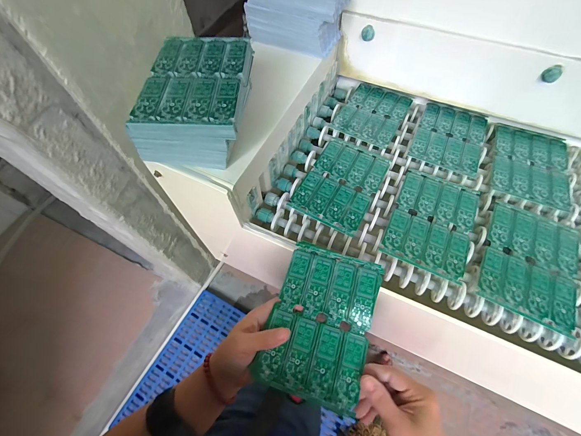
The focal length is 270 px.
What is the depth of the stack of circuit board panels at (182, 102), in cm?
37.8
